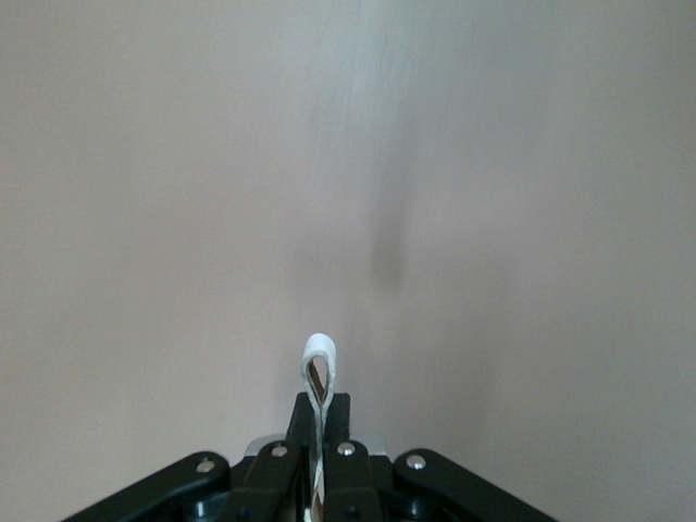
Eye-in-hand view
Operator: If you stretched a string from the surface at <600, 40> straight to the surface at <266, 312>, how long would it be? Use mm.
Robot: roughly 244 millimetres
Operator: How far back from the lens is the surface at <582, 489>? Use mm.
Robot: roughly 266 millimetres
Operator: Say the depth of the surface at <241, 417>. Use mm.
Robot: roughly 274 millimetres
